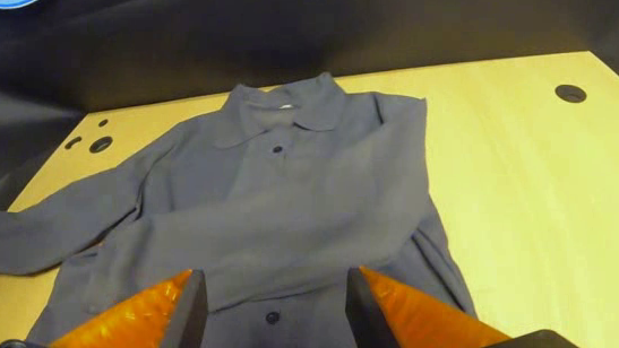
Q1. The pale wooden desk seen at (556,215) — depth? I need it in centimetres.
A1. Approximately 32.5 centimetres.

Q2. The grey buttoned shirt seen at (285,202) is how far from the camera? I need it in centimetres.
A2. Approximately 42.5 centimetres.

Q3. How far is the spot at pixel (422,98) from me, looking through this camera? I need it in centimetres.
A3. Approximately 48.9 centimetres.

Q4. Report the depth value at the spot at pixel (56,319). I need it in centimetres.
A4. Approximately 29.4 centimetres.

Q5. Which is farther out, the spot at pixel (44,315) or the spot at pixel (264,173)?
A5. The spot at pixel (264,173).

Q6. depth from camera for the spot at pixel (346,210)
I need it in centimetres.
A6. Approximately 38.9 centimetres.

